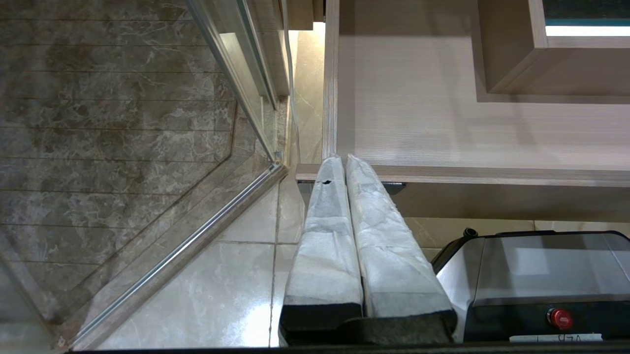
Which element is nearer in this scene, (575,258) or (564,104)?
(575,258)

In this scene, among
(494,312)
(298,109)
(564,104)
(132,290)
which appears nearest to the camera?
(494,312)

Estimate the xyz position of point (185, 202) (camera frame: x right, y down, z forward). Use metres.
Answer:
(-0.230, 0.043, 0.593)

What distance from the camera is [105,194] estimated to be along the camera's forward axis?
1.958ft

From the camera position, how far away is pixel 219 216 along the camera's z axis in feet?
1.889

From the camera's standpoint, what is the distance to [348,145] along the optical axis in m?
0.417

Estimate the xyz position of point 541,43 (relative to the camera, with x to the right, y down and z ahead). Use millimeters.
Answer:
(245, -143, 333)

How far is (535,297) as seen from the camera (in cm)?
36.5

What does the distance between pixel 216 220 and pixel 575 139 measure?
556 mm

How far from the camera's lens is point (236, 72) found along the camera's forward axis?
1.182 feet

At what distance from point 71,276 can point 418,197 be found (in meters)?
0.612

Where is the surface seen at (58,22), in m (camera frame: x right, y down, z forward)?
(-0.546, -0.342, 0.702)

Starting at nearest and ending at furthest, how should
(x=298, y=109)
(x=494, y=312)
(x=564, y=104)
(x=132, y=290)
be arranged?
1. (x=494, y=312)
2. (x=564, y=104)
3. (x=132, y=290)
4. (x=298, y=109)

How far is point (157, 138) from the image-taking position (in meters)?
0.630

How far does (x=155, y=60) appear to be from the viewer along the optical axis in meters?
0.678

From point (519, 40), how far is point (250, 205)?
47.5cm

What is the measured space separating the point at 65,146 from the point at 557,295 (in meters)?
0.828

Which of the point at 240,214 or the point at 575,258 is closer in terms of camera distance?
the point at 575,258

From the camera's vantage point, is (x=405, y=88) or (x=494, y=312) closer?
(x=494, y=312)

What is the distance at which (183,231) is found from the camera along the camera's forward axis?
1.878 feet

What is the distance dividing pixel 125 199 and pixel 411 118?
51.9 cm

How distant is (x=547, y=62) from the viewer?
0.359 m

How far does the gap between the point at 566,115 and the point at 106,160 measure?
760 millimetres
